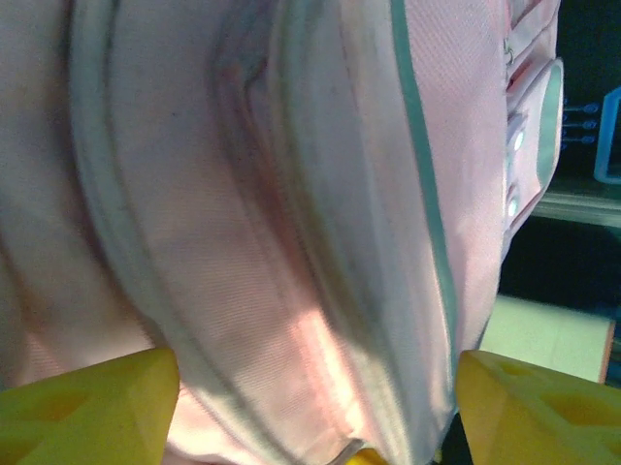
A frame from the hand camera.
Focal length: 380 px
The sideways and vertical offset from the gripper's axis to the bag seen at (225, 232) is 1.0 inches left and 1.0 inches up.
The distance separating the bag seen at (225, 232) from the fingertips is 1.7 inches.
